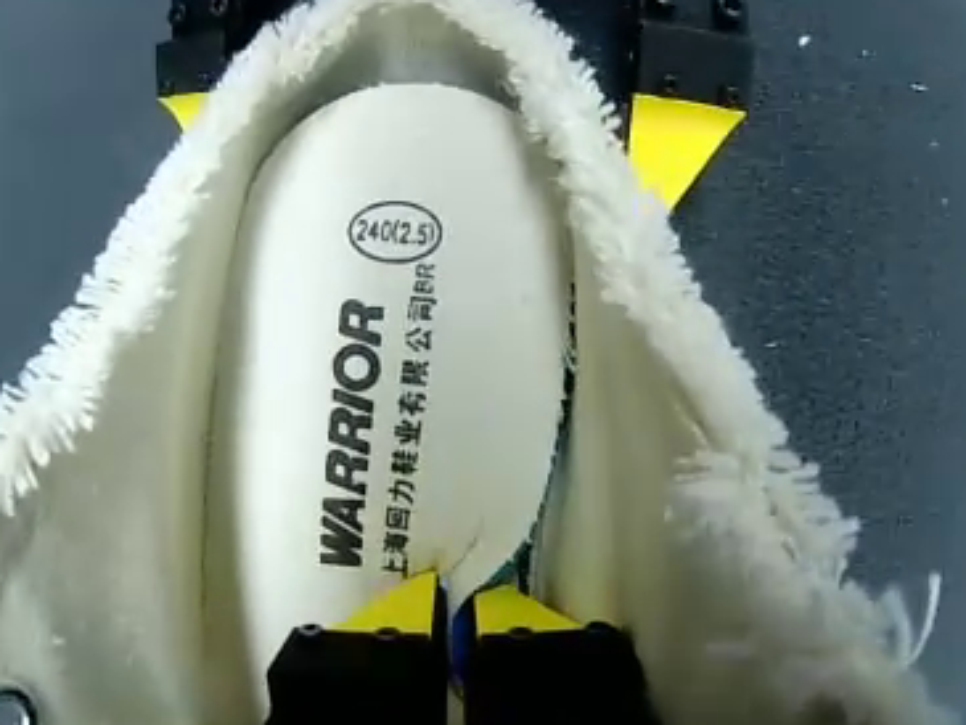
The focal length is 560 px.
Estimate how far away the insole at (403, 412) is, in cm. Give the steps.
Actual size ≈ 6.3 cm
Edge pixels: (217, 393), (557, 428)
Size in pixels = √((557 - 217)² + (428 - 393)²) = 342 px
Distance from the camera = focal length × actual size / size in pixels = 560 × 6.3 / 342 = 10.3 cm
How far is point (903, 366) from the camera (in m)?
0.101
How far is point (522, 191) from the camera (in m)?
0.099
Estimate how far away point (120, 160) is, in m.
0.134
